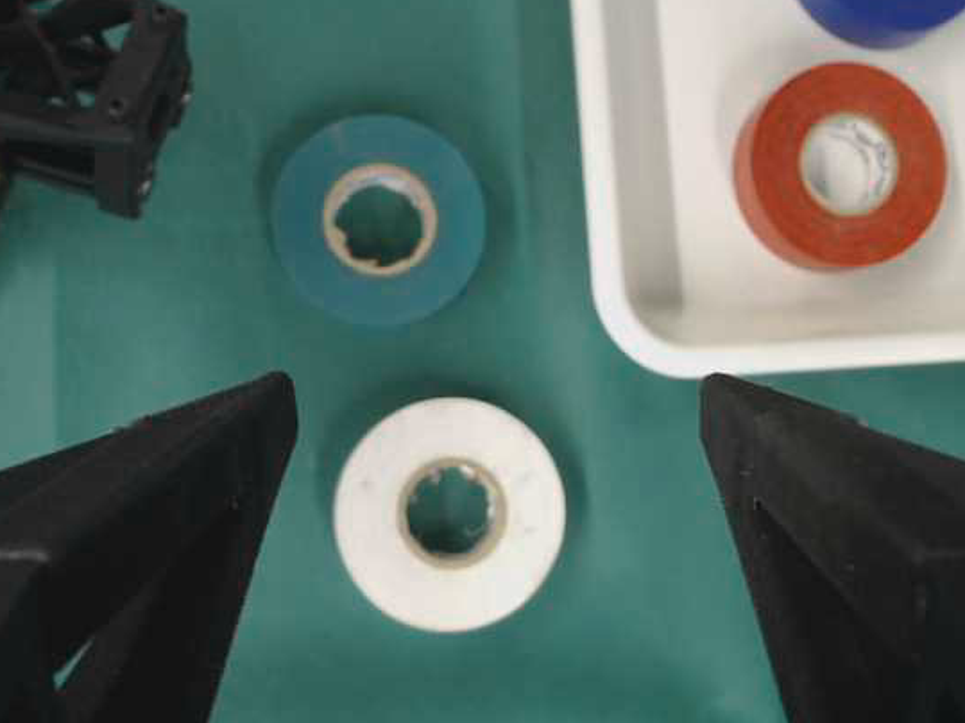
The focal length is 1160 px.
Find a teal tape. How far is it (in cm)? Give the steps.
Location: (335, 163)
Edges: (273, 221), (484, 221)
Span in pixels = 484 - 273 = 211 px
Real span: about 6.9 cm
Depth = focal length * real span / span in pixels = 1160 * 6.9 / 211 = 37.9 cm
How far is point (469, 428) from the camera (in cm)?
37.9
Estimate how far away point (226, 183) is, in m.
0.39
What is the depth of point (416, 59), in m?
0.40
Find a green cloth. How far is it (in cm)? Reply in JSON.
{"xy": [97, 321], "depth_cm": 37.8}
